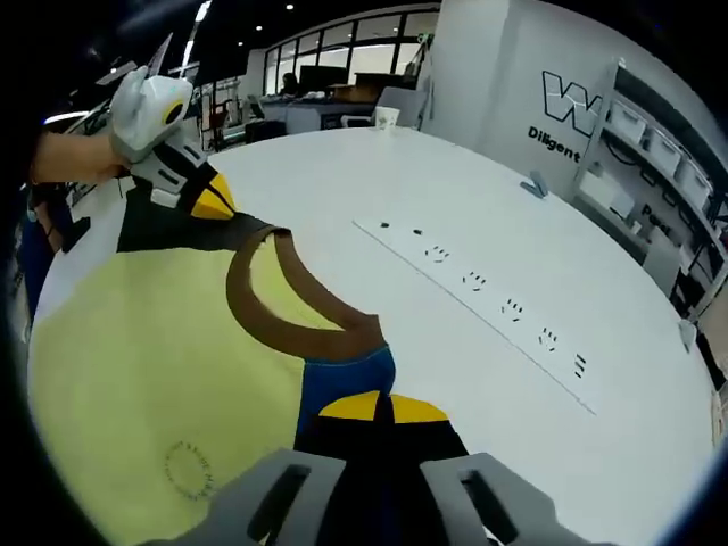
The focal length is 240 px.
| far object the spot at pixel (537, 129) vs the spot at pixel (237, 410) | spot at pixel (537, 129) |
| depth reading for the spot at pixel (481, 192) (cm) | 51.4 |
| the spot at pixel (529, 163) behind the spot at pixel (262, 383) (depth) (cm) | 147.8 |
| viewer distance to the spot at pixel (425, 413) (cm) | 9.0 |
